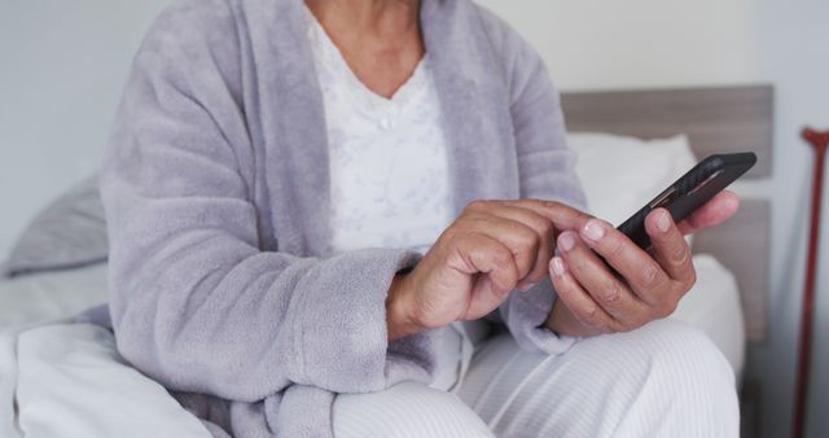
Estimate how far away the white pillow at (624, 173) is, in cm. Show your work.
Opposite edges: (576, 162), (696, 162)
Physical size ≈ 21.5 cm
Size in the image = 696 − 576 = 120 px
Focal length ≈ 890 px
Depth = focal length × physical size ÷ size in the image = 890 × 21.5 ÷ 120 = 159.5 cm
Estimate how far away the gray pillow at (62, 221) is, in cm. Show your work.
Opposite edges: (8, 255), (108, 255)
Physical size ≈ 19.4 cm
Size in the image = 108 − 8 = 100 px
Depth = focal length × physical size ÷ size in the image = 890 × 19.4 ÷ 100 = 172.7 cm
